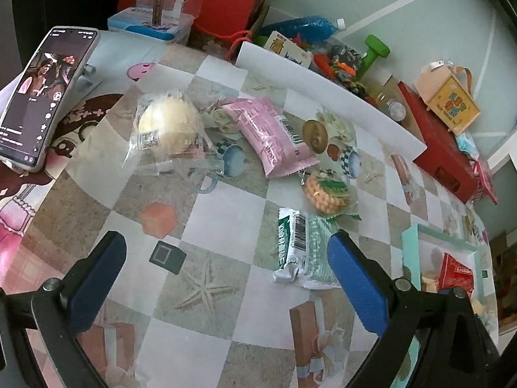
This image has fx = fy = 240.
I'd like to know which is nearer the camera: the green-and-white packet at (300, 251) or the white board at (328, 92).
green-and-white packet
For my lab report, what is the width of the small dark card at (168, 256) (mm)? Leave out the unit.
26
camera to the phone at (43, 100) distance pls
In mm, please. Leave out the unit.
178
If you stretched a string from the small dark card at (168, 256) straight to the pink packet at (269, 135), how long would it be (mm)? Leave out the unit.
145
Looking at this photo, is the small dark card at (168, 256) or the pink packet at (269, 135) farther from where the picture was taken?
pink packet
